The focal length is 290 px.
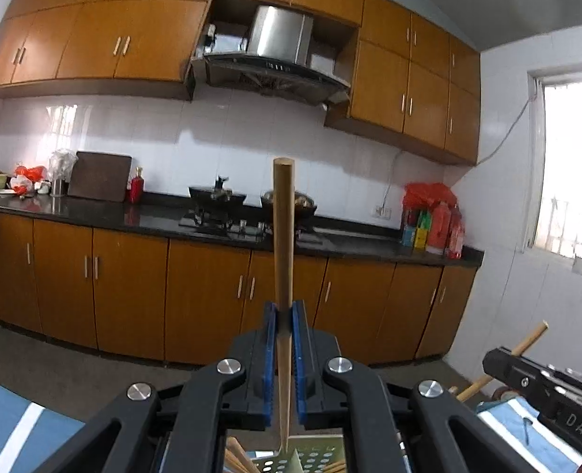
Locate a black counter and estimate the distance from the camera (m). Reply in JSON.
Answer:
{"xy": [172, 222], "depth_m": 1.343}

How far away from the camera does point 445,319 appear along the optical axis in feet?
5.704

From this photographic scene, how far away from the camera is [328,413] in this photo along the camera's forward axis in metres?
0.062

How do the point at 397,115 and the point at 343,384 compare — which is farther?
the point at 397,115

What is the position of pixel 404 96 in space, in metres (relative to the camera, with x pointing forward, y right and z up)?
(1.567, 0.711, 0.871)

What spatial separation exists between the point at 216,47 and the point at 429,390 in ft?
6.688

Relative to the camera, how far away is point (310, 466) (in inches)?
10.61

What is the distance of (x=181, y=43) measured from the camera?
3.939ft

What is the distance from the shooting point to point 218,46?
1.568 m

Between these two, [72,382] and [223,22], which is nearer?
[72,382]

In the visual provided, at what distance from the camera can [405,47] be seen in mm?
1499

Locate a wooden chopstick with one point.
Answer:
[284,222]

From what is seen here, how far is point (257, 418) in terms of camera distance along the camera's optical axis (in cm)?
6.1

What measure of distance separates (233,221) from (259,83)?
82.0 centimetres

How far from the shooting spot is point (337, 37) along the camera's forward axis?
5.265 ft

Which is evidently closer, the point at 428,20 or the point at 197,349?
the point at 197,349

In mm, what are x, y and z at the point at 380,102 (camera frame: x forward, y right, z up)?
(1540, 536, 792)

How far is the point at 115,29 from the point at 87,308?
59.38 inches

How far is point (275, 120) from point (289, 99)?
167 mm
